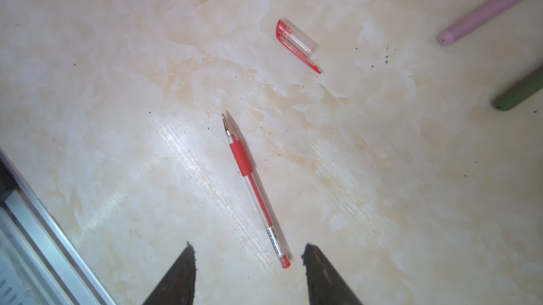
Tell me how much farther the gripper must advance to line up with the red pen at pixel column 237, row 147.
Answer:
Roughly 4.0 in ahead of the tips.
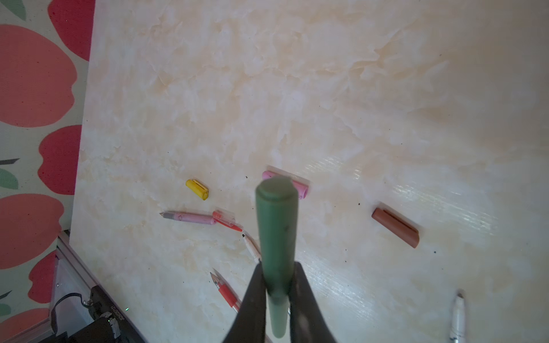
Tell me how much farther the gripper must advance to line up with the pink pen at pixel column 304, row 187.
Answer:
Roughly 4.7 in ahead of the tips.
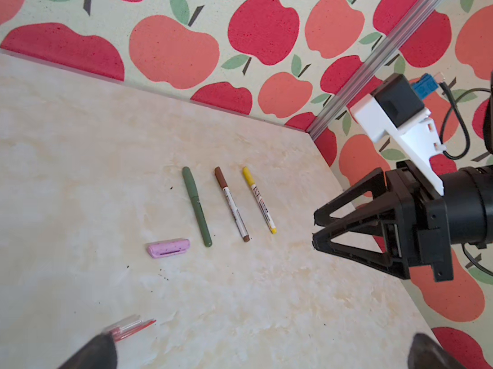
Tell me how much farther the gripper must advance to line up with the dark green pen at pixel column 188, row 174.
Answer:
Roughly 15.4 in ahead of the tips.
